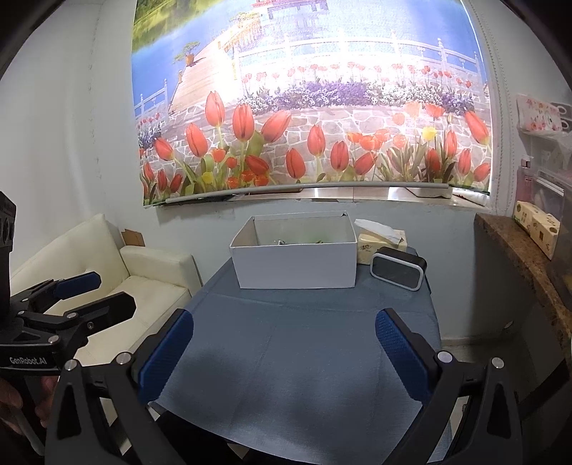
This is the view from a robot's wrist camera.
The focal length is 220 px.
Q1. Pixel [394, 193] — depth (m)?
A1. Looks like 0.706 metres.

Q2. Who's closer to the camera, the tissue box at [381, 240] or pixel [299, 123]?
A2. The nearer one is the tissue box at [381, 240].

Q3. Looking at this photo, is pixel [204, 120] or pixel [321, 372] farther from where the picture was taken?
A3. It would be pixel [204, 120].

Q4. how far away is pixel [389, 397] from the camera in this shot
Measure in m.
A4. It's roughly 0.248 metres from the lens.

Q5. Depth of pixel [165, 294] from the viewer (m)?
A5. Its depth is about 0.974 metres.

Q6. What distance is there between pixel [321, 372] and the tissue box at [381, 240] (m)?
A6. That's roughly 0.358 metres.

